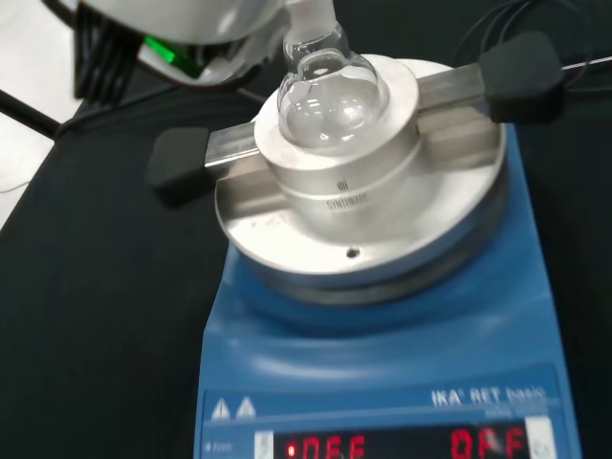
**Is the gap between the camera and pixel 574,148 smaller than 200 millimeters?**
Nope.

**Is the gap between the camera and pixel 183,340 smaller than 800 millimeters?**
Yep.

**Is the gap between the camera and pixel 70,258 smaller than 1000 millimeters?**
Yep.

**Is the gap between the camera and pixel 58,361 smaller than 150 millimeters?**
Nope.

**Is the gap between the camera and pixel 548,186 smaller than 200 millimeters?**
Nope.

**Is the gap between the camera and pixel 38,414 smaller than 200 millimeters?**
Nope.

